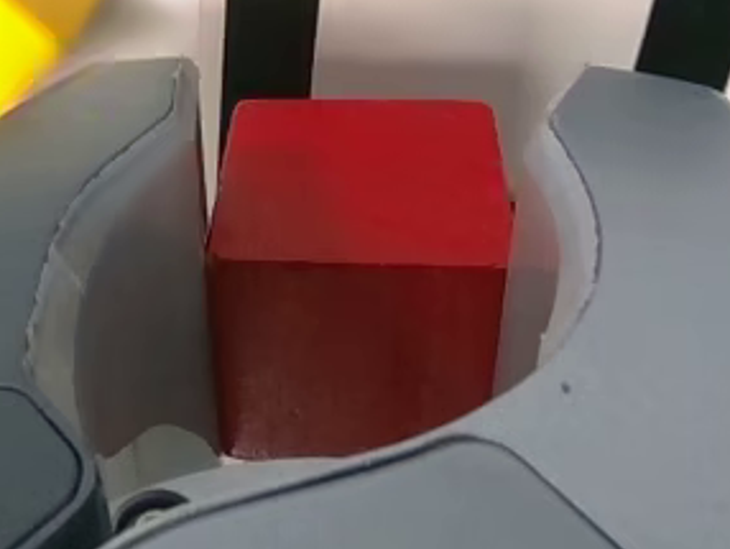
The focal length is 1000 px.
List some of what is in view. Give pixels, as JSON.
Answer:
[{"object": "red cube", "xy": [363, 277]}]

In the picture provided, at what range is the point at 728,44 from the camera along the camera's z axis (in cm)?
19.7

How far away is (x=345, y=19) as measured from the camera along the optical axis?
0.191 m

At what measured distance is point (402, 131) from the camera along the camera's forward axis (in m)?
0.147

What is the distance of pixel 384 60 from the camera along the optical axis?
7.73 inches

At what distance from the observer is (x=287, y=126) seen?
5.78 inches
